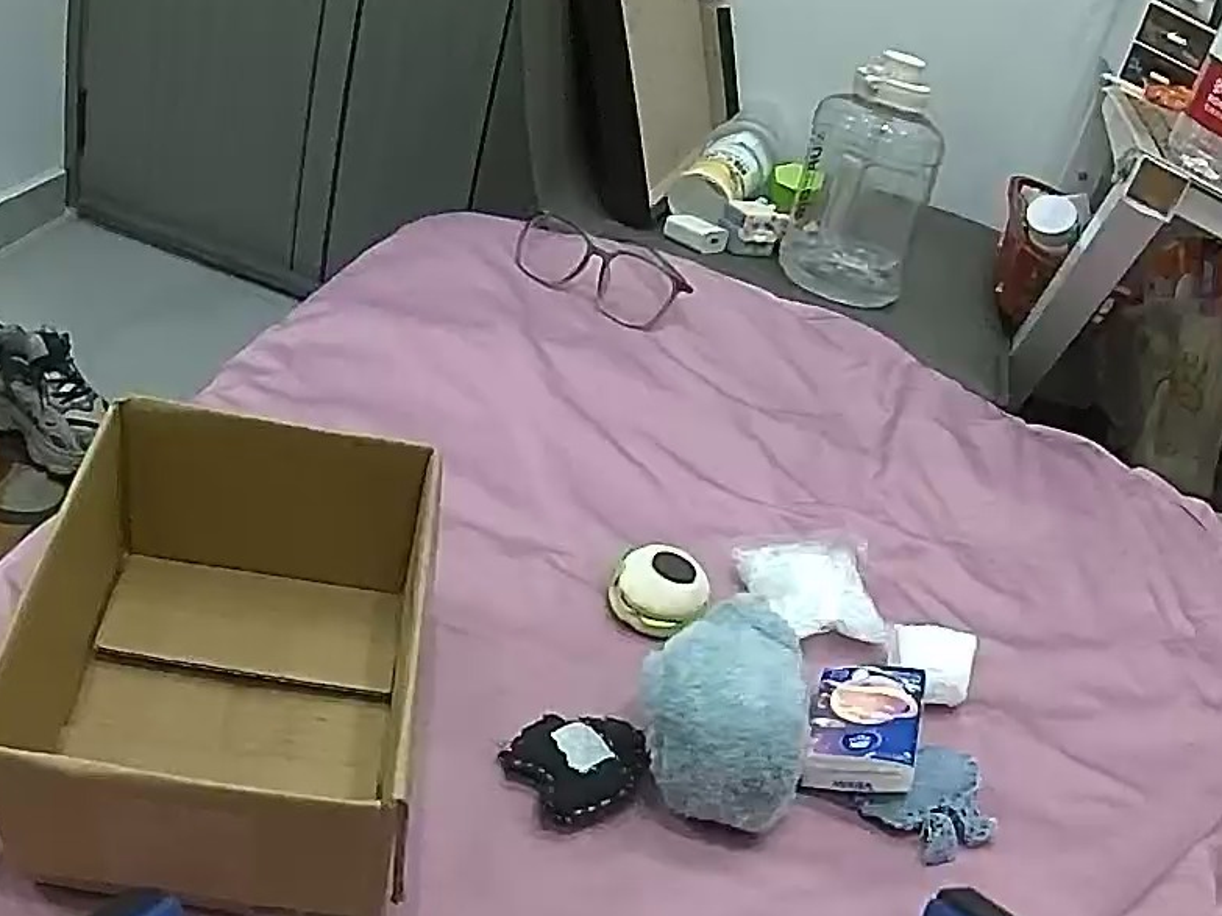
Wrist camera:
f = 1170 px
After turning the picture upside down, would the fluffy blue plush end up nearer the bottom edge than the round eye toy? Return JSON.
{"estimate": "no"}
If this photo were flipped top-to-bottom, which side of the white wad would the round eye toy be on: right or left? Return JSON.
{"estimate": "left"}
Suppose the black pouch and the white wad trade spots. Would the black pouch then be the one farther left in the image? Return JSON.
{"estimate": "no"}
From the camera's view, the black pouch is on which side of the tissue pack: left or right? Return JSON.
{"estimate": "left"}
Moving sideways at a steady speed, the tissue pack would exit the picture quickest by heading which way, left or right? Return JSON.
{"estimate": "right"}
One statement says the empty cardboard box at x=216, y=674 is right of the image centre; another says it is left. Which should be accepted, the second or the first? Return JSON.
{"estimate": "the second"}
